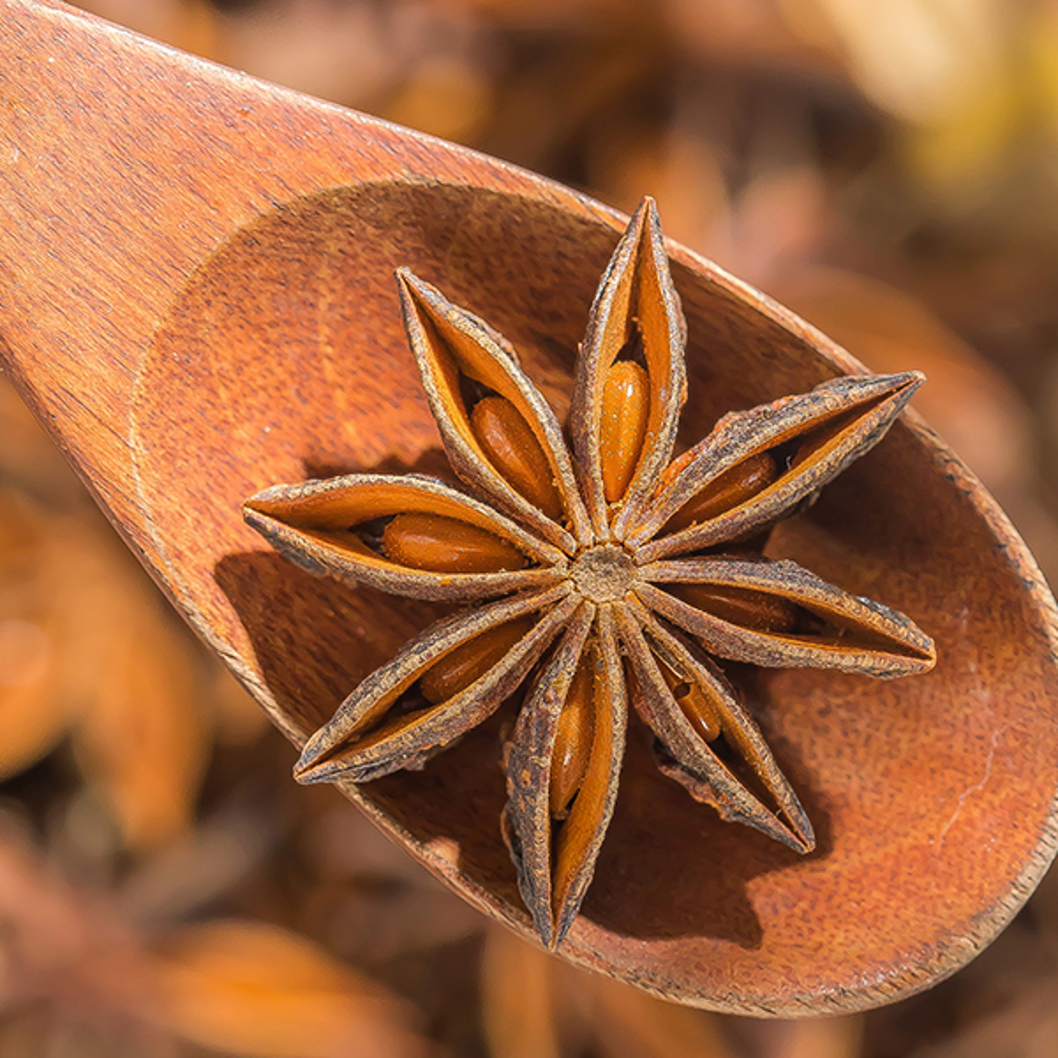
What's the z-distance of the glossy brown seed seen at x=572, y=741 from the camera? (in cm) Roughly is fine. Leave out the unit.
5
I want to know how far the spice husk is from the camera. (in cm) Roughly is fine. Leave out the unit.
5
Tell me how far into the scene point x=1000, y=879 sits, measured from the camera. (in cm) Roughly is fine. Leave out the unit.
6
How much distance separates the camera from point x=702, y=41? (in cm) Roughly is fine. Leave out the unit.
7
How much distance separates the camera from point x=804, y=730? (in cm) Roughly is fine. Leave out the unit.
6
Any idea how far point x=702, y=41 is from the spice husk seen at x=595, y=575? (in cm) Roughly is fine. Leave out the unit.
3
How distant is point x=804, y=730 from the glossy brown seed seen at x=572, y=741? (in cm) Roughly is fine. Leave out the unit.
1
